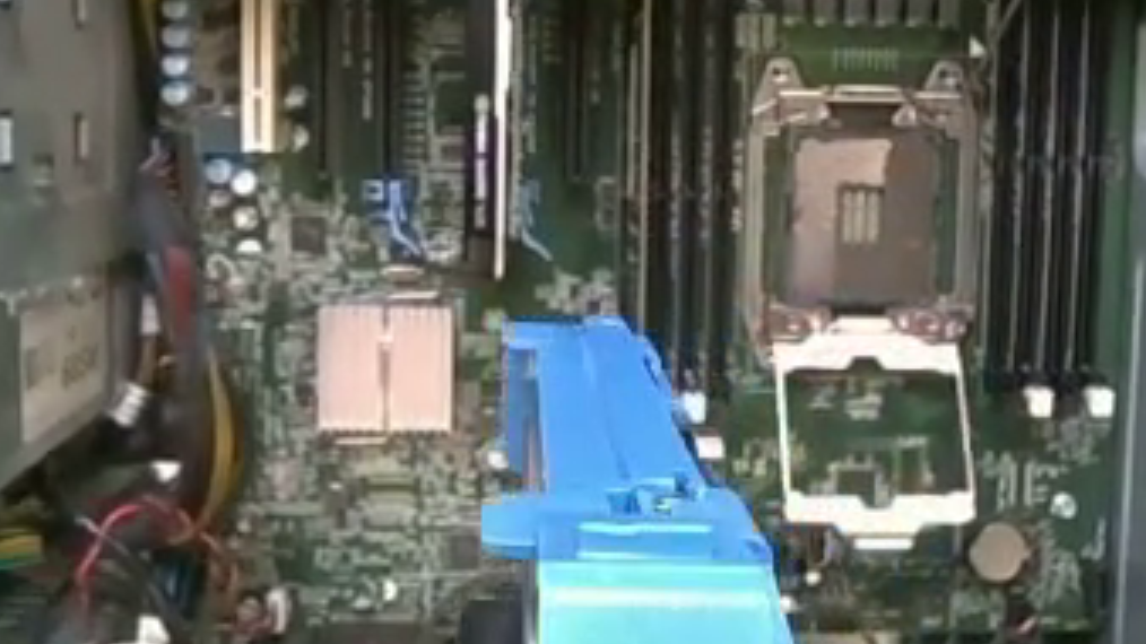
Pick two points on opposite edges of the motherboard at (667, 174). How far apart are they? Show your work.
Real size: about 30.3 cm
Endpoints: (194, 174), (1117, 174)
Apparent size = 1117 - 194 = 923 px
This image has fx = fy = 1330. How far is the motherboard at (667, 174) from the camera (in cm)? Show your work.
Distance from the camera = focal length * real size / apparent size = 1330 * 30.3 / 923 = 43.7 cm
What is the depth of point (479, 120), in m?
0.364
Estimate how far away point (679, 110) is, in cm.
43.1
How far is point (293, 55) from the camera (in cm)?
42.6
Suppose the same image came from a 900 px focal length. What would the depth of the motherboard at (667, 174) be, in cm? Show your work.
Distance from the camera = focal length * real size / apparent size = 900 * 30.3 / 923 = 29.5 cm
